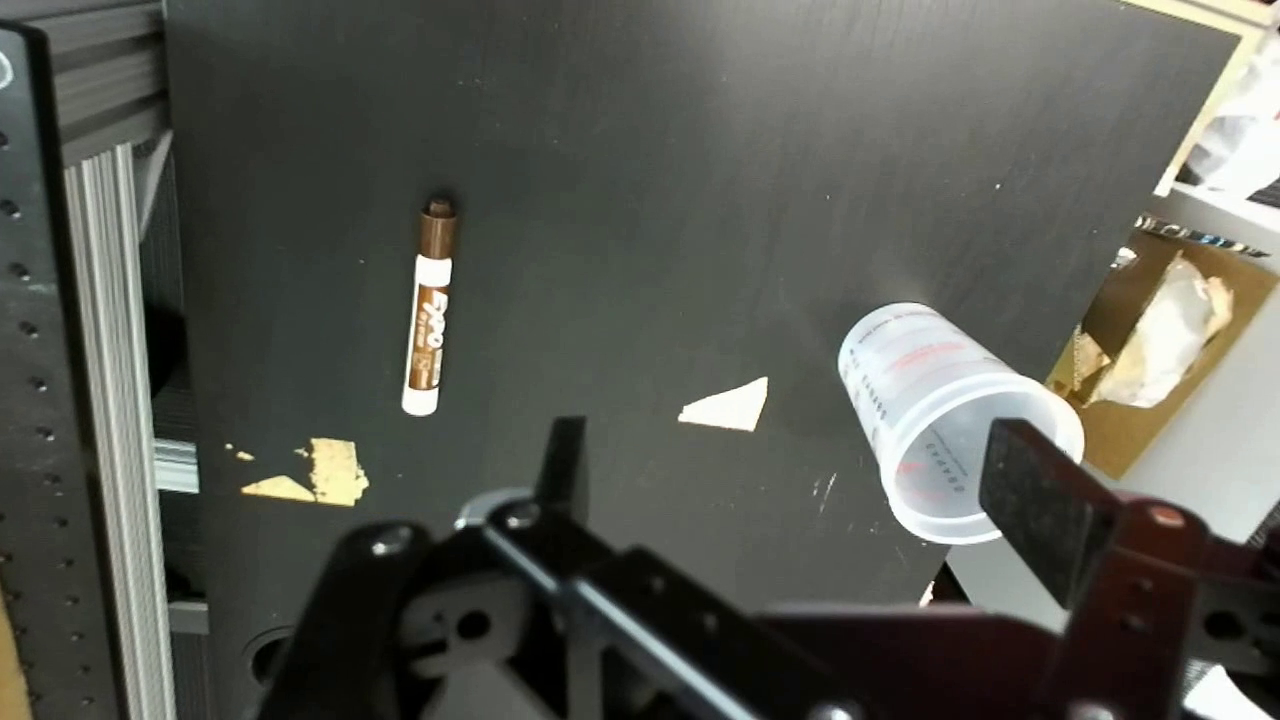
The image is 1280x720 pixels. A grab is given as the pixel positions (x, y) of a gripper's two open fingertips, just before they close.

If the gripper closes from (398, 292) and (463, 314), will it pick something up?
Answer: Yes

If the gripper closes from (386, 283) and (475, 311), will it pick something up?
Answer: Yes

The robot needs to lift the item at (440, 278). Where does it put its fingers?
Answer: [[392, 313], [465, 325]]

